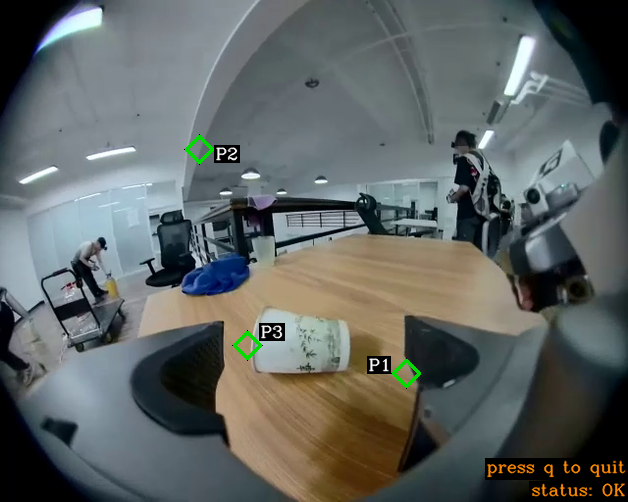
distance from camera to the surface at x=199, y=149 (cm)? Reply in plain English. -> The depth is 173.7 centimetres.
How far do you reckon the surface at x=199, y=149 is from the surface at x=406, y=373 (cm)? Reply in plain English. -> Estimated: 309.9 centimetres.
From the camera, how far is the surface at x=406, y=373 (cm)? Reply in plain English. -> Depth: 11.6 centimetres.
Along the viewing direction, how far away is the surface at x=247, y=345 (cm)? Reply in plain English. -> Roughly 17.3 centimetres from the viewpoint.
